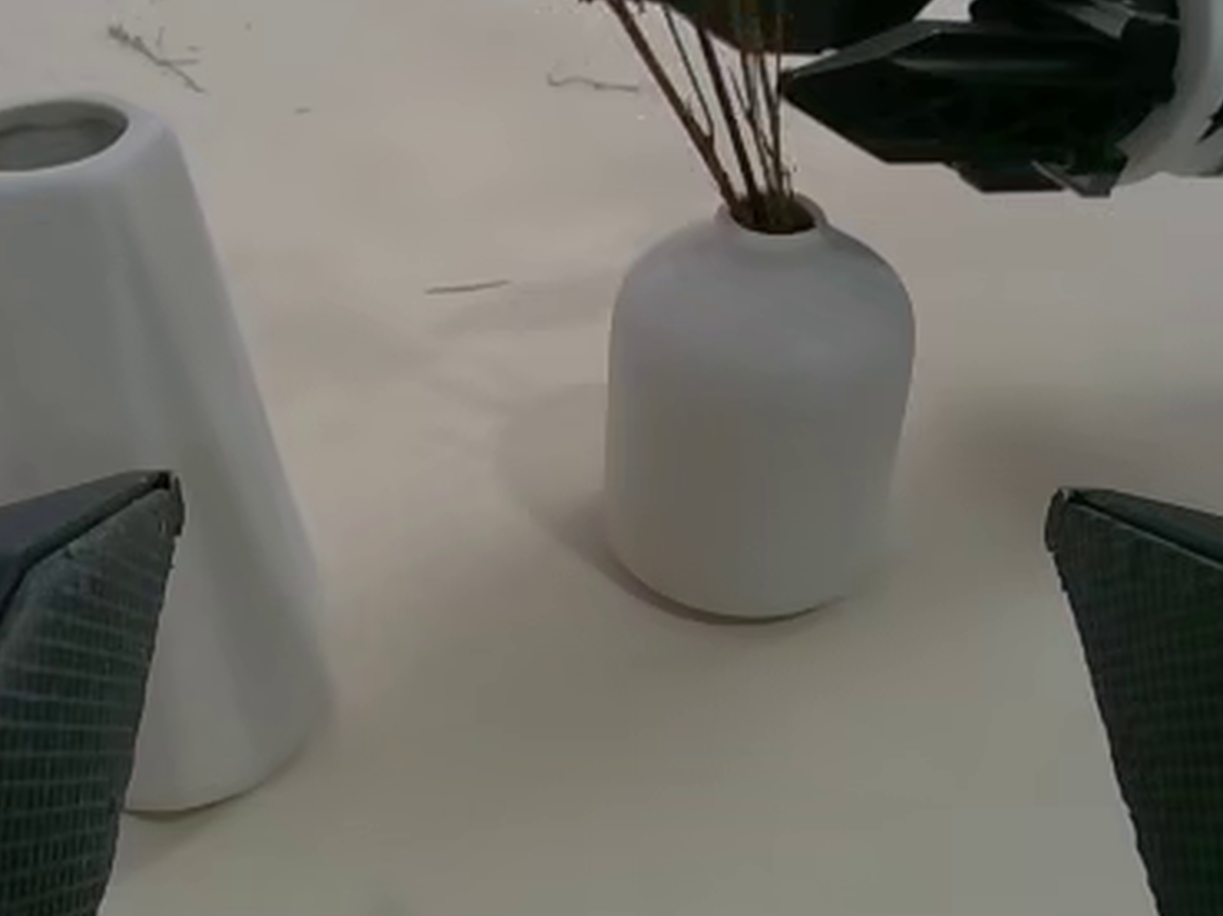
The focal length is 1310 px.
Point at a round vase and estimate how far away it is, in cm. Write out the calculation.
Pixel: (761, 345)
Endpoints: (611, 403), (905, 415)
Span in the image = √((905 - 611)² + (415 - 403)²) = 294 px
Physical span ≈ 6.7 cm
Depth = focal length · physical span / span in the image = 1310 · 6.7 / 294 = 29.9 cm
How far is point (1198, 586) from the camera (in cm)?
8.3
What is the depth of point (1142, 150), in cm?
29.2
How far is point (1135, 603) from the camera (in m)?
0.091
